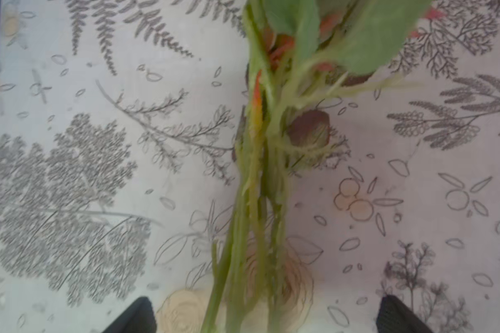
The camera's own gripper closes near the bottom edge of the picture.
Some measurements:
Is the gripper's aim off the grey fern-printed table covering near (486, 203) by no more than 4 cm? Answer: No
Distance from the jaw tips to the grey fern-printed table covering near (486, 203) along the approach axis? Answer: About 1.1 in.
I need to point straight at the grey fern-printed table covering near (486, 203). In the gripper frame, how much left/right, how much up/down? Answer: 3.4 in to the right, 0.9 in up.
